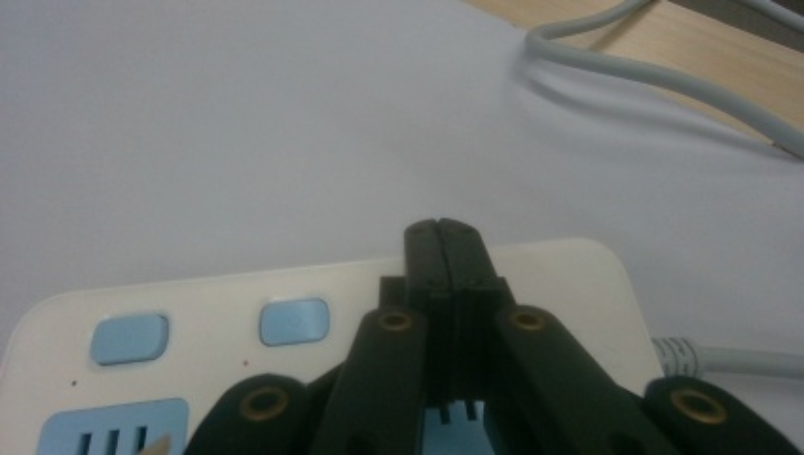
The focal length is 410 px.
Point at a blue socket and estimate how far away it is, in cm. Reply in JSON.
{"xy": [114, 427], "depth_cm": 9.8}
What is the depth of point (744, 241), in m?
0.152
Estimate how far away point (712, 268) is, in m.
0.148
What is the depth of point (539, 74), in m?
0.189
